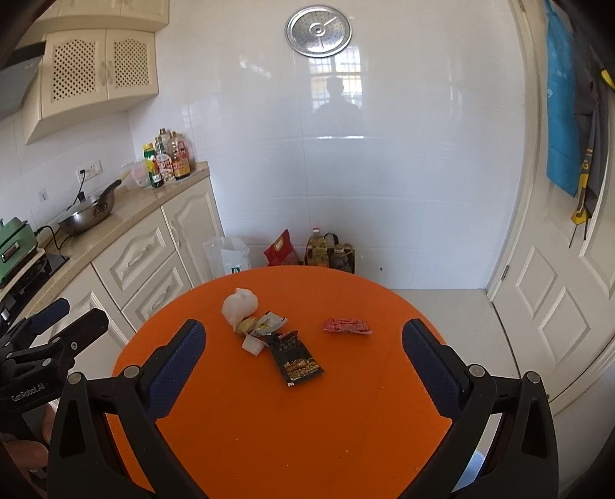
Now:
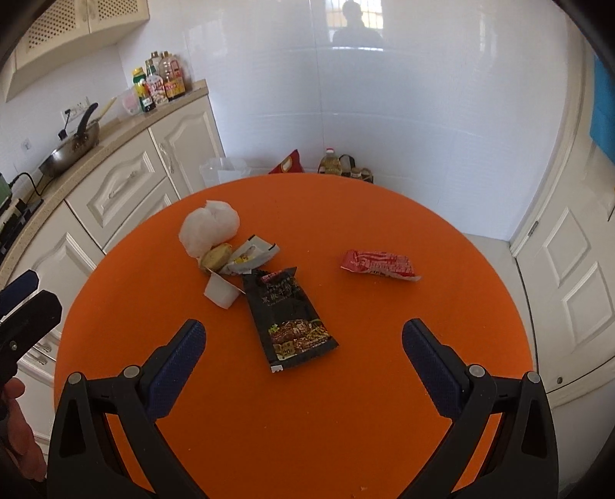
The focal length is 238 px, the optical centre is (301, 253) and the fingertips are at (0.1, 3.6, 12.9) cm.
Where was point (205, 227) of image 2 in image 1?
[240, 307]
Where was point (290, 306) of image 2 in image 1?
[295, 352]
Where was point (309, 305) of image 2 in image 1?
[306, 351]
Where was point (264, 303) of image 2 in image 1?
[280, 351]
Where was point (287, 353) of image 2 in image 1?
[296, 376]
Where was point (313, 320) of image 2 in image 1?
[309, 358]
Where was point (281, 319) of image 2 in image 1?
[291, 359]
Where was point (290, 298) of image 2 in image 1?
[295, 347]
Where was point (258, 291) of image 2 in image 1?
[275, 344]
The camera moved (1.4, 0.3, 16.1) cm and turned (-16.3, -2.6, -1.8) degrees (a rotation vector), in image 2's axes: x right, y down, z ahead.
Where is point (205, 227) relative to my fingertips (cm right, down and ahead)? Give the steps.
In image 1: (240, 307)
Lens distortion: small
Without the rotation = (240, 307) rotated by (16.3, 2.6, 1.8) degrees = (252, 236)
Disparity in x = 252 - 205 = 47 px
Pixels from centre = 252 - 301 = -49 px
Depth = (focal length · move right - pixels from centre · move ahead) / disparity = (238 · 1.4 - (-49) · 16.1) / 47 = (333.2 - (-788.9)) / 47 = 1122.1 / 47 = 23.9 cm
Right of the camera ≈ -10.2 cm
Down from the camera ≈ -2.7 cm
From the fingertips = (right, down, depth) - fingertips = (-10.2, -2.7, 23.9) - (0.1, 3.6, 12.9) = (-10.3, -6.3, 11.0) cm
Between the fingers? no
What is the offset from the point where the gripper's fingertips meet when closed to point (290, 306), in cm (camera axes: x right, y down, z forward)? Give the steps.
In image 1: (295, 352)
Lens distortion: too large to triangulate
Depth ≈ 19.4 cm
Right of the camera ≈ -0.9 cm
Down from the camera ≈ 4.5 cm
From the fingertips = (right, down, depth) - fingertips = (-0.9, 4.5, 19.4) - (0.1, 3.6, 12.9) = (-1.0, 0.9, 6.5) cm
Between the fingers? no
